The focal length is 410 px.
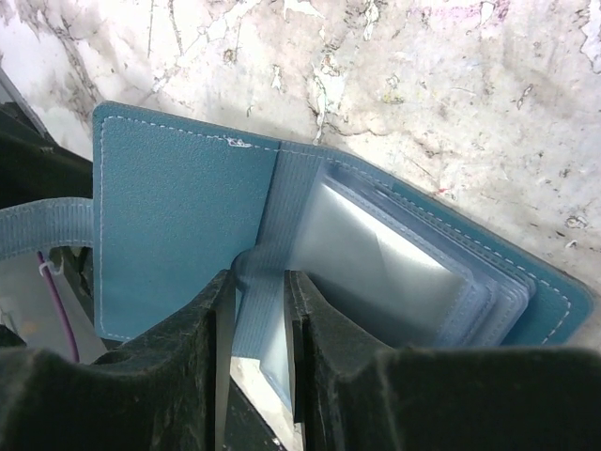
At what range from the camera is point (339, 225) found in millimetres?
127

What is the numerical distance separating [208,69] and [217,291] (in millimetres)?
109

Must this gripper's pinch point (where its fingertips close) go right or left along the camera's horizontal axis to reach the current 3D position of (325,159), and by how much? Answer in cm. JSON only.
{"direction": "right", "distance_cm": 2.2}

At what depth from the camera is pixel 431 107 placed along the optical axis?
4.55 inches

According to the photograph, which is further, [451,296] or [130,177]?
[130,177]

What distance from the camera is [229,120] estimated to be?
175 millimetres

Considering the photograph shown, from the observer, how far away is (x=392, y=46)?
0.120 meters

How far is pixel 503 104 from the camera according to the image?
0.103 m

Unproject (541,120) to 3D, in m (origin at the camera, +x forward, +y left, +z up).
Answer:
(0.099, -0.057, 0.025)

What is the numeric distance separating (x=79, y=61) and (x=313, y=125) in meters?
0.213

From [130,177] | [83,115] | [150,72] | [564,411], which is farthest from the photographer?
[83,115]

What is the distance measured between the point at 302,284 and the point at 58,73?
0.947 ft

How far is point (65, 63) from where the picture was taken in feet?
0.941

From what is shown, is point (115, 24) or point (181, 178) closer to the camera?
point (181, 178)

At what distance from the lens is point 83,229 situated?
145mm

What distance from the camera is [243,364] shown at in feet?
0.677

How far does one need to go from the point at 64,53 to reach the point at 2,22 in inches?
6.33

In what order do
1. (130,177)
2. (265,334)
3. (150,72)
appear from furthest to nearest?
(150,72) > (265,334) > (130,177)

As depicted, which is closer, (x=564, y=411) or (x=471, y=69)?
(x=564, y=411)

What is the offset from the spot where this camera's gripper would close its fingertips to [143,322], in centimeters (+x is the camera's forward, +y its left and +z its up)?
(0.9, 4.8, -1.9)

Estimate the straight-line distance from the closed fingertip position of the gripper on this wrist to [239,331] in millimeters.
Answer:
30

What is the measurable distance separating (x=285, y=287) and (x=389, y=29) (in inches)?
3.45

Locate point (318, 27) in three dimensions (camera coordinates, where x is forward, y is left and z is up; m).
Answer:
(0.135, -0.006, 0.065)

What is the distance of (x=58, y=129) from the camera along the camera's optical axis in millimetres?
325

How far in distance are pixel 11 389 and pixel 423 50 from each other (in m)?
0.118

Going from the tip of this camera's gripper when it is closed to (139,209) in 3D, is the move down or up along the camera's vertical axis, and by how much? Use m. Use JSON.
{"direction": "up", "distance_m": 0.025}

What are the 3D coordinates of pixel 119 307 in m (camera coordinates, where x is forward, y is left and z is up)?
(0.154, 0.070, -0.032)
